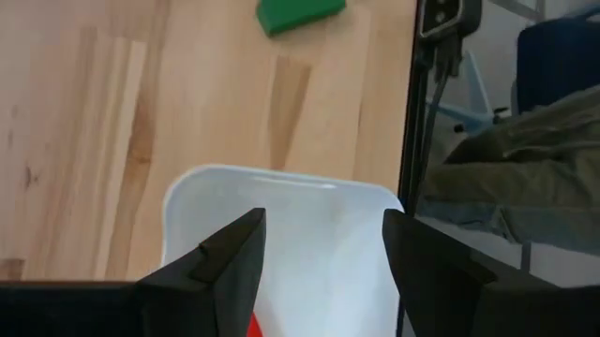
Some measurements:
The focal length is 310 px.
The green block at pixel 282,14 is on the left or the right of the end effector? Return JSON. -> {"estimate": "left"}
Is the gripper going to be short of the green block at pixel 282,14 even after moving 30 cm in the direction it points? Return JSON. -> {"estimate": false}
